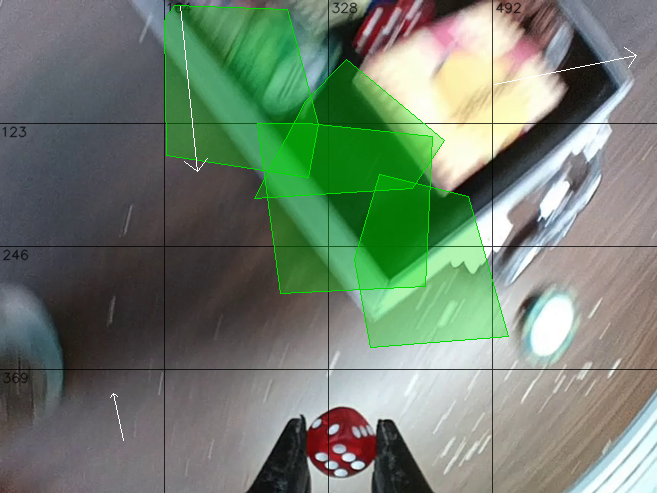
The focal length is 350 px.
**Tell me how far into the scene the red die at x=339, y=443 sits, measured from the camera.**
around 8.4 centimetres

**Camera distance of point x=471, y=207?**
around 13.3 centimetres

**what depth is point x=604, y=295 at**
around 17.6 centimetres

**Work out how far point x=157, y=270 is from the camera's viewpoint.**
around 15.5 centimetres

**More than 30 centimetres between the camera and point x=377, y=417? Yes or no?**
no

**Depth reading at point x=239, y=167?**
around 15.8 centimetres

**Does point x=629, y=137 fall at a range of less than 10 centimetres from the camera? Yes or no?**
no

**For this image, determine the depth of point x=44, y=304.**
around 14.9 centimetres

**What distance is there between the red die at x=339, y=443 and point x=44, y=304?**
around 18.2 centimetres

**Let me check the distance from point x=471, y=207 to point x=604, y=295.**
around 13.2 centimetres

